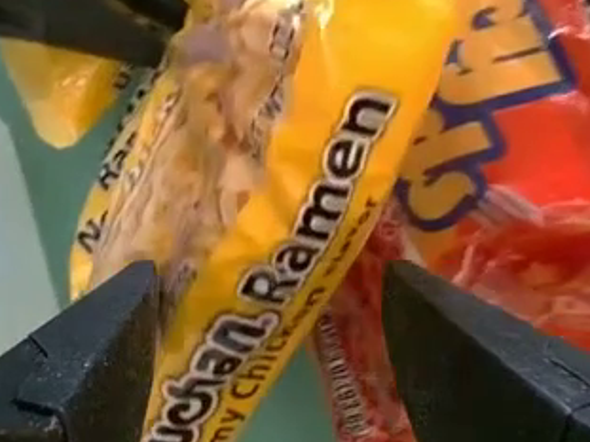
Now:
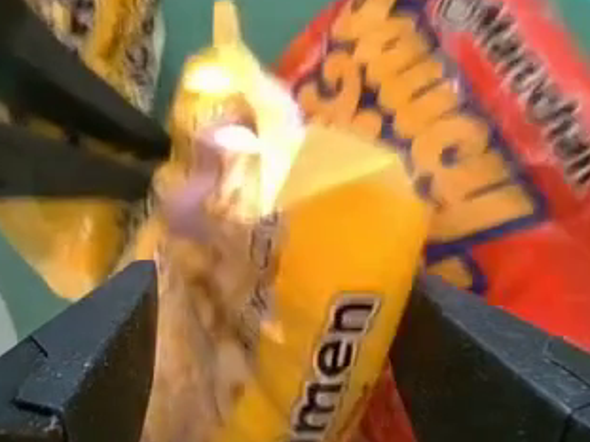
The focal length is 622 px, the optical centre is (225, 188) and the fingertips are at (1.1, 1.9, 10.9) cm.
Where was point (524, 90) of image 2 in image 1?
out of view
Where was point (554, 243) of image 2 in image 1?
[578, 108]
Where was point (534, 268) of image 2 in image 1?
[554, 131]
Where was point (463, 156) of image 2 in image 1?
[495, 21]
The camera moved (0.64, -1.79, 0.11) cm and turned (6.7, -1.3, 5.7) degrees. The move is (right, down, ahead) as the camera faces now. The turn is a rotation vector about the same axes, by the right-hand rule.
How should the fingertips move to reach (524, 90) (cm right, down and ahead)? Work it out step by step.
In image 1: out of view, so can't triangulate
Depth by eye ≈ 11.9 cm
Right of the camera = (x − centre x) × depth ÷ focal length = (524 − 225) × 11.9 ÷ 622 = 5.7 cm
Down from the camera = (y − centre y) × depth ÷ focal length = (90 − 188) × 11.9 ÷ 622 = -1.9 cm
From the fingertips = (right, down, depth) − fingertips = (5.7, -1.9, 11.9) − (1.1, 1.9, 10.9) = (4.6, -3.8, 1.0) cm
Would the fingertips close on that exact spot? no
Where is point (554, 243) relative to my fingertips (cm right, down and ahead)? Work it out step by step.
In image 1: (578, 108)
Lens distortion: small
With the camera's turn undone = (578, 108) rotated by (-6.7, 1.3, -5.7) degrees = (587, 145)
Disparity in y = 145 − 243 = -98 px
Pixels from centre = 145 − 188 = -43 px
Depth = (focal length × move down − pixels from centre × move ahead) ÷ disparity = (622 × (-1.79) − (-43) × 0.11) ÷ (-98) = (-1113.38 − (-4.73)) ÷ (-98) = -1108.65 ÷ (-98) = 11.3 cm
Right of the camera = (x − centre x) × depth ÷ focal length = (554 − 225) × 11.3 ÷ 622 = 6.0 cm
Down from the camera = (y − centre y) × depth ÷ focal length = (243 − 188) × 11.3 ÷ 622 = 1.0 cm
From the fingertips = (right, down, depth) − fingertips = (6.0, 1.0, 11.3) − (1.1, 1.9, 10.9) = (4.9, -0.9, 0.4) cm
Would the fingertips close on that exact spot? maybe
